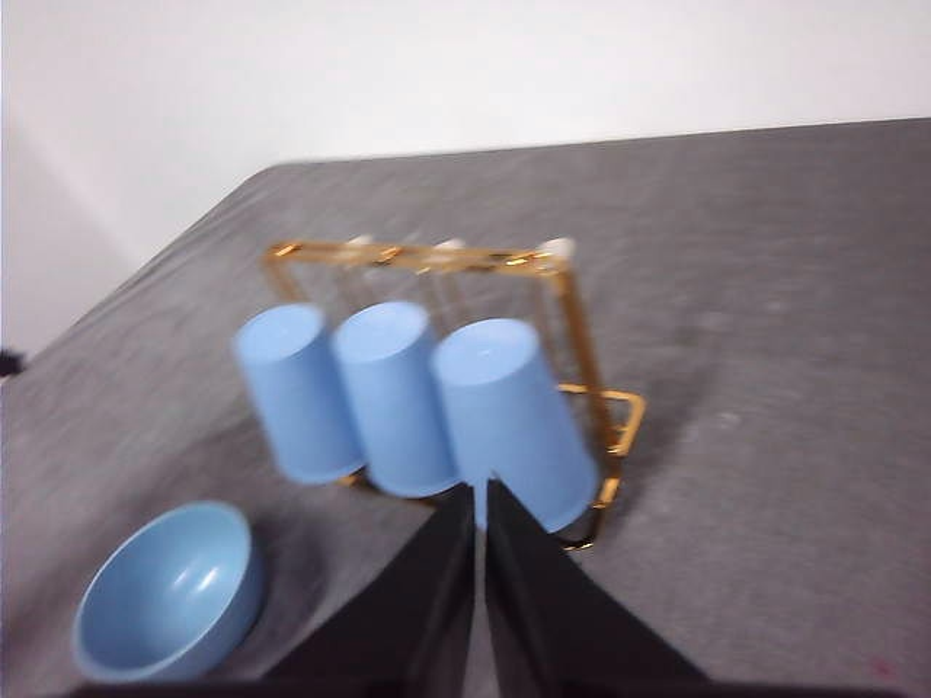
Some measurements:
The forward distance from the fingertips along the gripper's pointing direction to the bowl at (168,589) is 0.265 meters.
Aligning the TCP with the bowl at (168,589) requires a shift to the left.
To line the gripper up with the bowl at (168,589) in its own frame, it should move 0.217 meters to the left and 0.254 meters down.
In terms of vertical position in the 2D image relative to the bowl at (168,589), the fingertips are further up.
